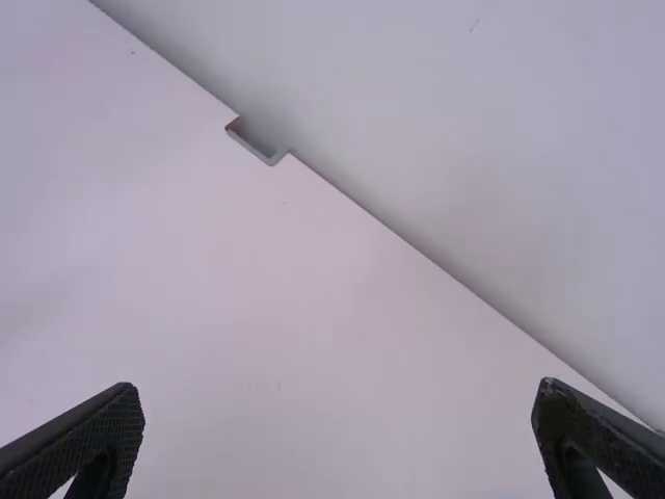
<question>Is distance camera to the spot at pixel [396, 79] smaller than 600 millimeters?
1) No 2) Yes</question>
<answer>2</answer>
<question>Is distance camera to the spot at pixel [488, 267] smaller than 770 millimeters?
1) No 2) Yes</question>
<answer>2</answer>
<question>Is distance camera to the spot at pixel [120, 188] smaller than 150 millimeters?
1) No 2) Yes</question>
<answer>1</answer>
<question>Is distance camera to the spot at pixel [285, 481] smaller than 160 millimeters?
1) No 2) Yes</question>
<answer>1</answer>
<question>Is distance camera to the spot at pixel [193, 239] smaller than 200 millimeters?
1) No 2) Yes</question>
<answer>1</answer>
